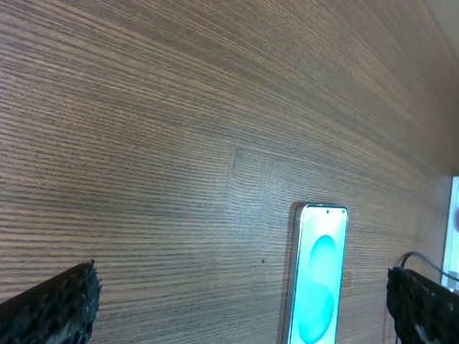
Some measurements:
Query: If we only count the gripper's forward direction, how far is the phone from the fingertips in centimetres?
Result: That'd be 15 centimetres.
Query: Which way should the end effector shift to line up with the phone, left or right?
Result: From what I can see, right.
